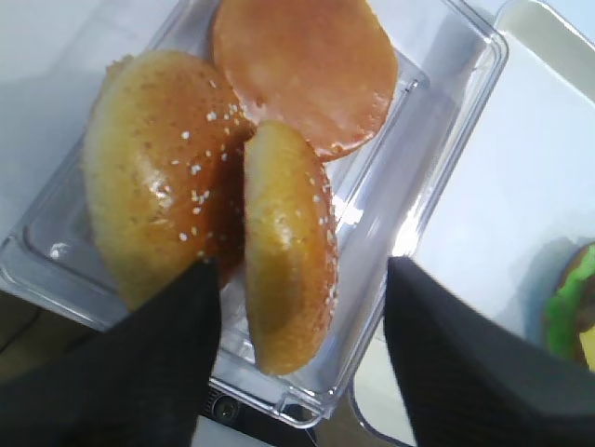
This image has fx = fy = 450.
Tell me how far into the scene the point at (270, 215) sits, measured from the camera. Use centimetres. roughly 13.4 centimetres
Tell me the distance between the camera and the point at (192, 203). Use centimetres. roughly 13.9 centimetres
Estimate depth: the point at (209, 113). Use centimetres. roughly 15.0 centimetres
